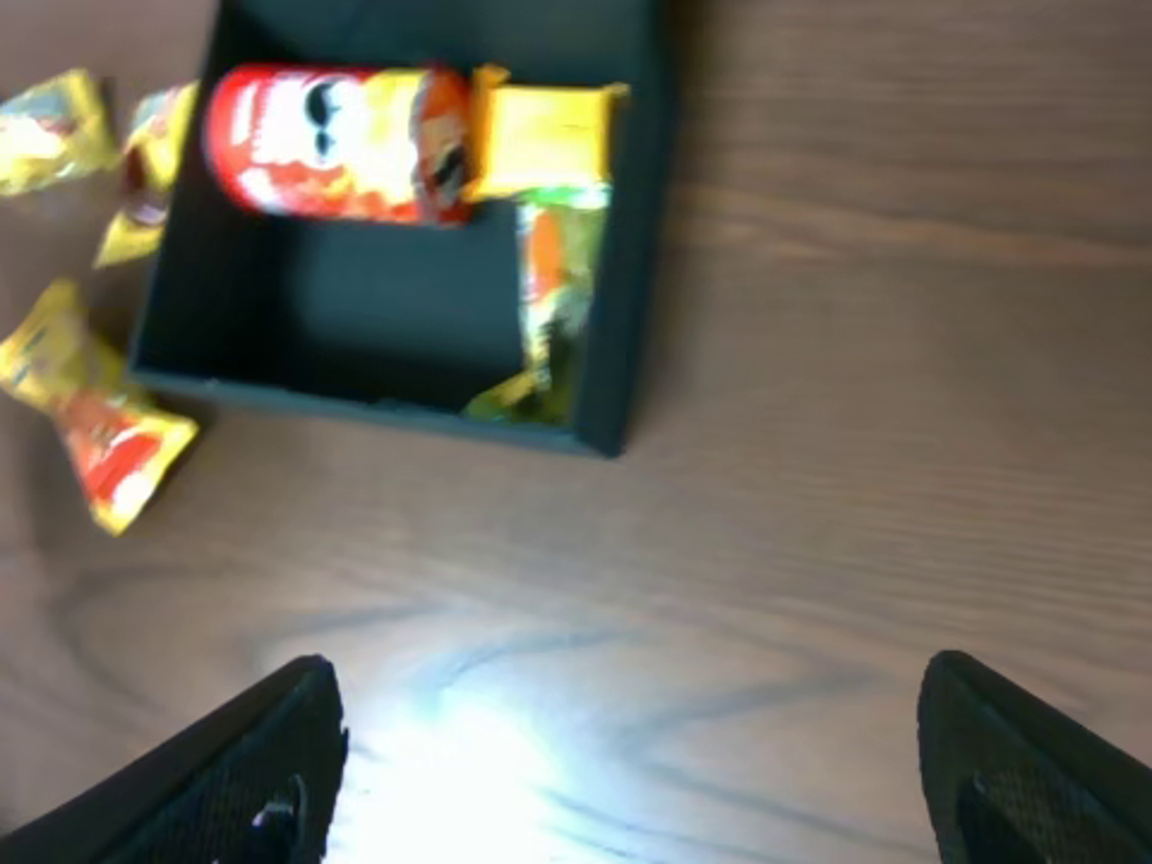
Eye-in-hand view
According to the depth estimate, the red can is three hundred twenty-nine millimetres from the camera.
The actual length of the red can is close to one hundred fourteen millimetres.
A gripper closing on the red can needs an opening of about sixty-three millimetres.
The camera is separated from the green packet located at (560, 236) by three hundred forty-three millimetres.
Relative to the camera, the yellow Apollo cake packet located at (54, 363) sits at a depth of three hundred eighty-two millimetres.
